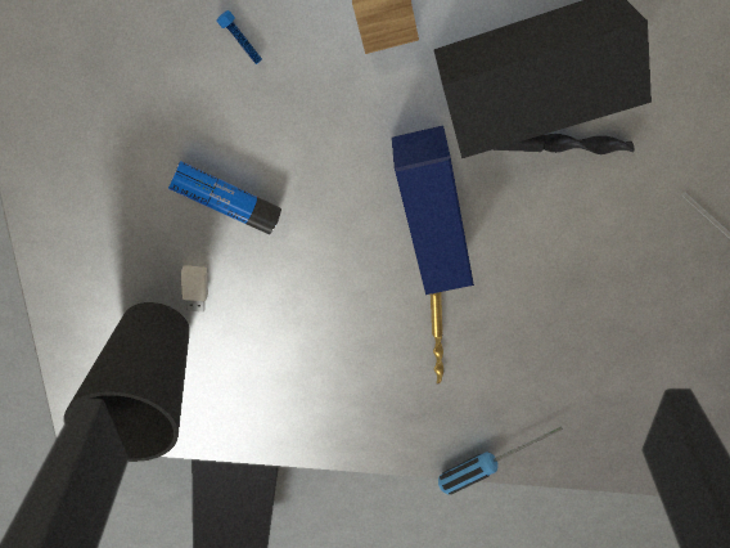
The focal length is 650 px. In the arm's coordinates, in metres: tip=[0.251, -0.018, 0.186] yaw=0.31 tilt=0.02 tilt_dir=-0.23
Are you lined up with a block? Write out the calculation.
Block: pixel (384, 23)
Spot straight below the gripper: (367, 15)
Offset right in the image ≈ 0.009 m
Offset up in the image ≈ -0.005 m
Image right, in the arm's axes = (cos(yaw), sin(yaw)) = (cos(0.31), sin(0.31)) = (0.952, 0.305)
Image up, in the arm's axes = (-sin(yaw), cos(yaw)) = (-0.305, 0.952)
Move = offset right × image right + offset up × image up = 0.009 × (0.952, 0.305) + (-0.005) × (-0.305, 0.952) = (0.010, -0.002) m
Goal = tip + move = (0.251, -0.018) + (0.010, -0.002) = (0.261, -0.020) m
Length of the move = √(0.010² + (-0.002)²) = 0.010 m
Lined up (within 0.02 m)? 0.010 < 0.02, so yes
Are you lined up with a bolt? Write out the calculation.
Bolt: pixel (238, 35)
Spot straight below the gripper: (367, 15)
Offset right in the image ≈ -0.066 m
Offset up in the image ≈ -0.013 m
Image right, in the arm's axes = (cos(yaw), sin(yaw)) = (cos(0.31), sin(0.31)) = (0.952, 0.305)
Image up, in the arm's axes = (-sin(yaw), cos(yaw)) = (-0.305, 0.952)
Move = offset right × image right + offset up × image up = -0.066 × (0.952, 0.305) + (-0.013) × (-0.305, 0.952) = (-0.059, -0.033) m
Goal = tip + move = (0.251, -0.018) + (-0.059, -0.033) = (0.192, -0.051) m
Length of the move = √((-0.059)² + (-0.033)²) = 0.068 m
Lined up (within 0.02 m)? 0.068 ≥ 0.02, so no
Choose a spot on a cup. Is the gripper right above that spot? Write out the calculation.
Cup: pixel (143, 374)
Spot straight below the gripper: (367, 15)
Offset right in the image ≈ -0.143 m
Offset up in the image ≈ -0.190 m
Image right, in the arm's axes = (cos(yaw), sin(yaw)) = (cos(0.31), sin(0.31)) = (0.952, 0.305)
Image up, in the arm's axes = (-sin(yaw), cos(yaw)) = (-0.305, 0.952)
Move = offset right × image right + offset up × image up = -0.143 × (0.952, 0.305) + (-0.190) × (-0.305, 0.952) = (-0.078, -0.224) m
Goal = tip + move = (0.251, -0.018) + (-0.078, -0.224) = (0.173, -0.242) m
Length of the move = √((-0.078)² + (-0.224)²) = 0.237 m
Lined up (within 0.02 m)? 0.237 ≥ 0.02, so no
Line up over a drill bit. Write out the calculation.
Drill bit: pixel (569, 143)
Spot straight below the gripper: (367, 15)
Offset right in the image ≈ 0.116 m
Offset up in the image ≈ -0.077 m
Image right, in the arm's axes = (cos(yaw), sin(yaw)) = (cos(0.31), sin(0.31)) = (0.952, 0.305)
Image up, in the arm's axes = (-sin(yaw), cos(yaw)) = (-0.305, 0.952)
Move = offset right × image right + offset up × image up = 0.116 × (0.952, 0.305) + (-0.077) × (-0.305, 0.952) = (0.134, -0.038) m
Goal = tip + move = (0.251, -0.018) + (0.134, -0.038) = (0.385, -0.056) m
Length of the move = √(0.134² + (-0.038)²) = 0.139 m
Lined up before moving (within 0.02 m)? 0.139 ≥ 0.02, so no
